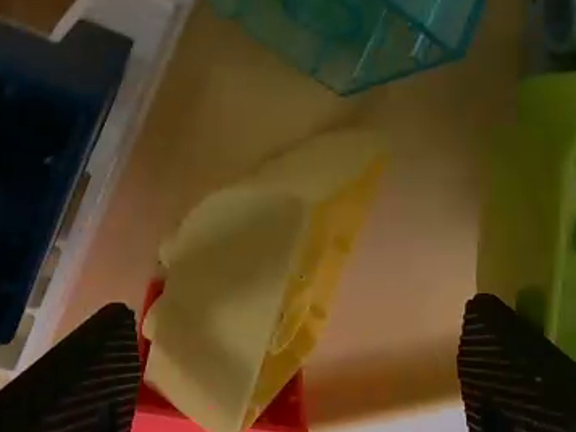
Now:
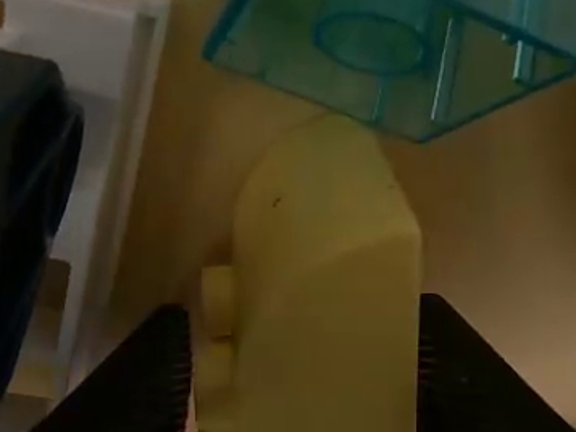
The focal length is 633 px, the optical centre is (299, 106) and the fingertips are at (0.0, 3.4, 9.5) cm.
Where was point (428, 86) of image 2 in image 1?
[355, 54]
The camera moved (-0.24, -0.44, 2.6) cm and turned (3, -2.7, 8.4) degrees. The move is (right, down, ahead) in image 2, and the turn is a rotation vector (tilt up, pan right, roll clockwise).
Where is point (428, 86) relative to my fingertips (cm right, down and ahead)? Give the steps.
Match in image 1: (355, 54)
Lens distortion: small
Corrected for the turn = (355, 54) rotated by (-3, 2.7, -8.4) degrees = (379, 77)
Shift in x = 379 - 428 = -49 px
Pixels from centre = 379 - 299 = 80 px
Depth = (focal length * move right - pixels from centre * move ahead) / shift = (633 * (-0.24) - 80 * 2.6) / (-49) = (-151.92 - 208) / (-49) = -359.92 / (-49) = 7.3 cm
Right of the camera = (x - centre x) * depth / focal length = (428 - 299) * 7.3 / 633 = 1.5 cm
Down from the camera = (y - centre y) * depth / focal length = (86 - 106) * 7.3 / 633 = -0.2 cm
Offset = (right, down, depth) - fingertips = (1.5, -0.2, 7.3) - (0.0, 3.4, 9.5) = (1.5, -3.6, -2.2) cm
Between the fingers? no
